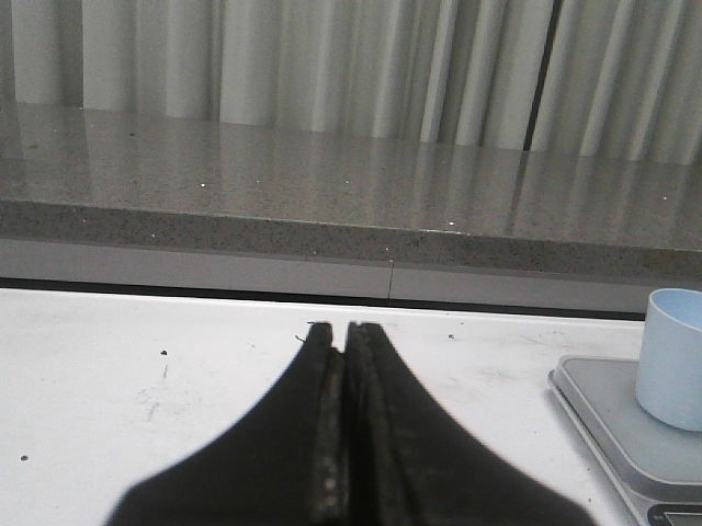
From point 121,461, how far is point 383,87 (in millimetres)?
800

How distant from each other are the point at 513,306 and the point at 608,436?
0.263 m

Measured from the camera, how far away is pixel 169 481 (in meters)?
0.061

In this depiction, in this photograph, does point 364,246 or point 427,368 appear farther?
point 364,246

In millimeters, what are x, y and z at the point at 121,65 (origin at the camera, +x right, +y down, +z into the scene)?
(-445, -335, 1045)

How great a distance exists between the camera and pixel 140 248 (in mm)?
570

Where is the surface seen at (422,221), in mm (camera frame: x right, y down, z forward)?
(80, -19, 610)

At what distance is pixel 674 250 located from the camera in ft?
1.992

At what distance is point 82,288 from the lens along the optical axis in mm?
583

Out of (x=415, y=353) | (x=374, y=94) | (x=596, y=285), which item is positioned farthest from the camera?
(x=374, y=94)

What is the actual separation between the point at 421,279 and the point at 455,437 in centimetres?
54.0

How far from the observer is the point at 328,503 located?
6.5 cm

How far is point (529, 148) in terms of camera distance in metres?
1.098

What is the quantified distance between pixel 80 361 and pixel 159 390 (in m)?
0.083

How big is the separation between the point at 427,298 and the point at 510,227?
0.127 meters

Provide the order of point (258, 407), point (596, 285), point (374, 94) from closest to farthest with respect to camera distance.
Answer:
1. point (258, 407)
2. point (596, 285)
3. point (374, 94)

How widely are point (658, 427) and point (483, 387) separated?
0.138 m

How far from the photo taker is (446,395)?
46.5cm

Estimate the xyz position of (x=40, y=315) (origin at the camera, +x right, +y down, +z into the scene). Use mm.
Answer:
(-301, 74, 524)

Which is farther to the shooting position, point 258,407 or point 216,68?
point 216,68

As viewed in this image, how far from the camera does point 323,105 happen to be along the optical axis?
3.332 ft

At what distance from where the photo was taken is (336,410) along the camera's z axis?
89mm

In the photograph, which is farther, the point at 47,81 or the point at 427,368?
the point at 47,81
